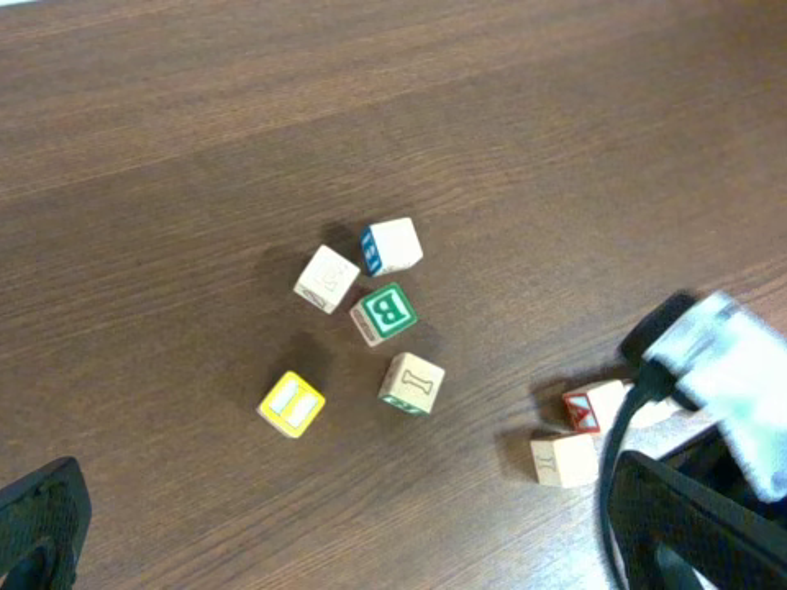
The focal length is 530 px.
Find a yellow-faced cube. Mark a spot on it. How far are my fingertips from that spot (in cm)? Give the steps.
Where the fingertips would meet: pixel (346, 484), depth ≈ 9.5 cm
Yellow-faced cube: pixel (291, 407), depth ≈ 32.1 cm
Forward = object depth - fingertip depth = 32.1 - 9.5 = 22.6 cm
Right of the fingertips ≈ -3.6 cm
Down from the fingertips ≈ 3.3 cm
Distance = sqrt(forward^2 + right^2 + down^2) = sqrt(22.6^2 + (-3.6)^2 + 3.3^2) = 23.1 cm
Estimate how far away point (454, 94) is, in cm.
44.8
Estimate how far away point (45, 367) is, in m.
0.324
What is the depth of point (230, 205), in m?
0.377
